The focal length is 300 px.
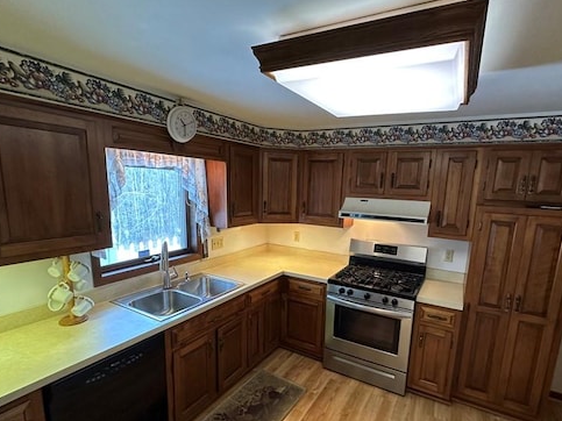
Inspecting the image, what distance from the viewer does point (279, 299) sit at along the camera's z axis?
2963 millimetres

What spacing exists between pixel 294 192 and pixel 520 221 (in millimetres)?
1900

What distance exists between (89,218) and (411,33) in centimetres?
177

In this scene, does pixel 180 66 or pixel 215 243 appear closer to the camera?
pixel 180 66

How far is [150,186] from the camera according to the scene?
242 centimetres

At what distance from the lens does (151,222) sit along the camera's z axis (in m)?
2.43

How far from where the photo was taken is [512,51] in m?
1.21

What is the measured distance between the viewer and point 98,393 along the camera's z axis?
1.51 metres

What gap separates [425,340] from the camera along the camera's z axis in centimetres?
229

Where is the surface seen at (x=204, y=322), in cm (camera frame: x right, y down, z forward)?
(-54, 81, 211)

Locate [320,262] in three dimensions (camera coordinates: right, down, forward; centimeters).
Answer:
(45, 58, 324)

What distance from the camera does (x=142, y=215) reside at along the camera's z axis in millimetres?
2362

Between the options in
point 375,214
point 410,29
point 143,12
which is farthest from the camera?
point 375,214

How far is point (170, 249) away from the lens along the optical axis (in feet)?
8.61

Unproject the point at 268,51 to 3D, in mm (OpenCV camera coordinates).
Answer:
(-41, -573, 1165)

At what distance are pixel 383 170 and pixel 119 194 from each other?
6.83 ft

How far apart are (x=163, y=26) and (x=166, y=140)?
1.05 metres

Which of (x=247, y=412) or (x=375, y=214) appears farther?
(x=375, y=214)

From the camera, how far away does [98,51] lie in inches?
57.5

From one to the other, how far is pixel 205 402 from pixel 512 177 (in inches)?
112

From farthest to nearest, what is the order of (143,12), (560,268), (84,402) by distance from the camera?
(560,268) → (84,402) → (143,12)

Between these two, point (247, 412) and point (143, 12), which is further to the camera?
point (247, 412)

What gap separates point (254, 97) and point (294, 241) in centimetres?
195
